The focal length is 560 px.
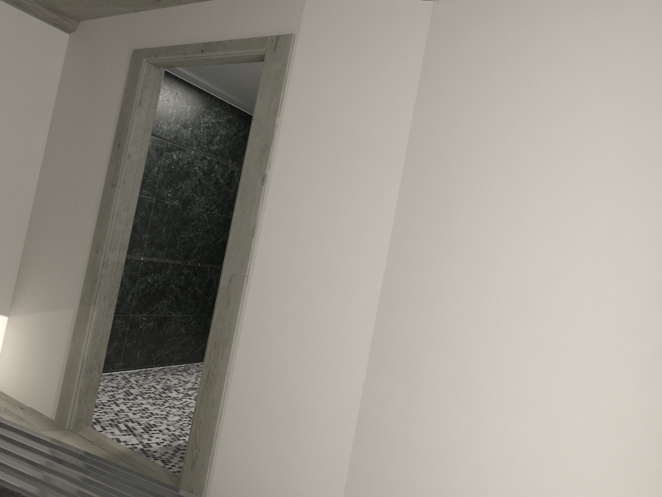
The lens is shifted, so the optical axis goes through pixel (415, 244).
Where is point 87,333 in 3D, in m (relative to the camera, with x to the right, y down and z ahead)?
(-2.11, 0.57, 3.63)

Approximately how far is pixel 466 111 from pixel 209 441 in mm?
2108

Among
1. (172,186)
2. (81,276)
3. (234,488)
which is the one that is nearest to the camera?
(234,488)

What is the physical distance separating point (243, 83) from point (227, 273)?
2843 millimetres

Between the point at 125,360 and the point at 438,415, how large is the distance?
156 inches

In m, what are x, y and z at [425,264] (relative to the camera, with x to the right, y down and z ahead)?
(0.05, 0.09, 2.57)

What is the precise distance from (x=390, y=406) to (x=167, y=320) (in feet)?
12.7

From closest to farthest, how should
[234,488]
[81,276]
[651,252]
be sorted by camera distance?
1. [651,252]
2. [234,488]
3. [81,276]

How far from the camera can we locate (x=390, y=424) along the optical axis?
2555 mm

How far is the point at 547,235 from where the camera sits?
230 cm

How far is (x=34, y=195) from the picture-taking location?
424 centimetres

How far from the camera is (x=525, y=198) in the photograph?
2.37 m

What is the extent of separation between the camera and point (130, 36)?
3.87 metres

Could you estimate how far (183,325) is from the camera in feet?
19.2

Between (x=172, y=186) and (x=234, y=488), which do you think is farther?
(x=172, y=186)

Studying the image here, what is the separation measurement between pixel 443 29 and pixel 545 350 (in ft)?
5.14

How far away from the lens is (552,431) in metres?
2.18

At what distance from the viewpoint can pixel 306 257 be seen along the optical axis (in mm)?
2848

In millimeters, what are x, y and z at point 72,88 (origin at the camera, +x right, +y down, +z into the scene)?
(-2535, -1152, 4177)

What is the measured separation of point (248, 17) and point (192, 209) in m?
2.95

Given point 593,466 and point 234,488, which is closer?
point 593,466

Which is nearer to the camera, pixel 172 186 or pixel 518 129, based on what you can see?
pixel 518 129

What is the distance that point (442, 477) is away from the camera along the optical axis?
2389 mm
